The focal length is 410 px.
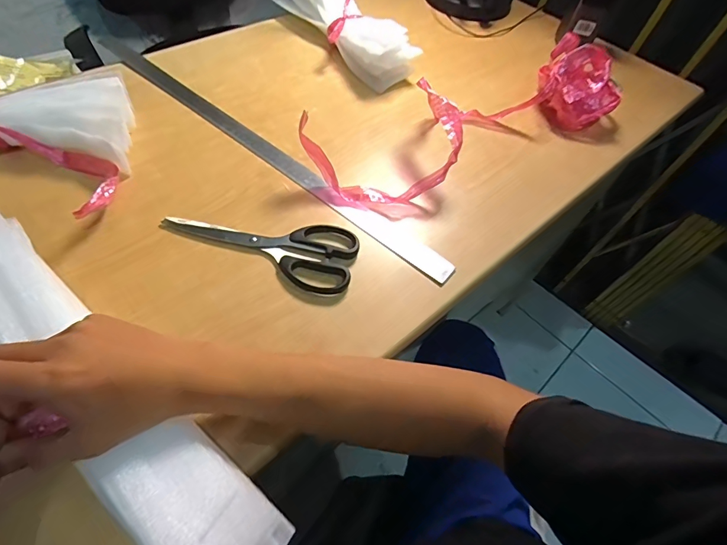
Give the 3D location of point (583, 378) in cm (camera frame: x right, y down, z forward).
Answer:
(67.0, 32.5, 130.0)

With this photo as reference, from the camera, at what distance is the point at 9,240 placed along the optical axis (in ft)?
1.010

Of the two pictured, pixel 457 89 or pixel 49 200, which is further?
pixel 457 89

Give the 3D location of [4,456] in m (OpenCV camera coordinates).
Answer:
(-0.219, 0.112, 0.239)

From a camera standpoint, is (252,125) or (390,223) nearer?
(390,223)

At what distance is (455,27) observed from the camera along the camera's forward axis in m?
0.774

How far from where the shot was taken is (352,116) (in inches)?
22.80

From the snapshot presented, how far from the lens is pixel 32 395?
0.223m

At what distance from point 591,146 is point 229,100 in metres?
0.514

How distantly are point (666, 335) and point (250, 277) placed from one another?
1681 mm

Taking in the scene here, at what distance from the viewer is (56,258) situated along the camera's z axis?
0.378 meters

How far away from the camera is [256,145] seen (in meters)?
0.512

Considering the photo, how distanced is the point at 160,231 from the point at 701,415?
1.511 meters

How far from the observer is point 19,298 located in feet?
0.969

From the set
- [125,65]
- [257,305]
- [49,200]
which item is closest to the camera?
[257,305]

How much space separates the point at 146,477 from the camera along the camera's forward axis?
0.249 metres

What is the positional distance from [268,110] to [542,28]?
59.8cm

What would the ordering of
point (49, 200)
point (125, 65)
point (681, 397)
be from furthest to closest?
point (681, 397)
point (125, 65)
point (49, 200)

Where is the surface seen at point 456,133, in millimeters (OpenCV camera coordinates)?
(105, -158, 476)

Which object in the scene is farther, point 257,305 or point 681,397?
point 681,397

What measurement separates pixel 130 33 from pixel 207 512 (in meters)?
1.421

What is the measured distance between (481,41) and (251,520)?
803 millimetres

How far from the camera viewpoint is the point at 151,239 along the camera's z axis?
41.3 cm
